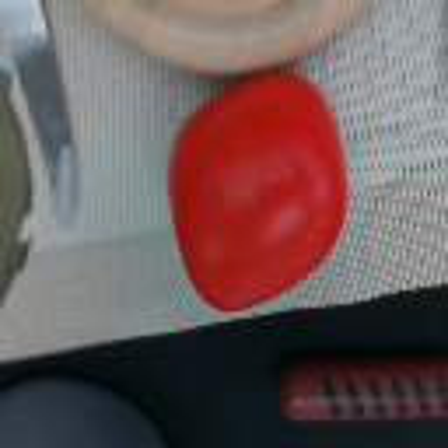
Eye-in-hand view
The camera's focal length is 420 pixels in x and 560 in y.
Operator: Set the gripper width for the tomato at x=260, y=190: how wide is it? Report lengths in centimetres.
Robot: 5.4 cm wide.
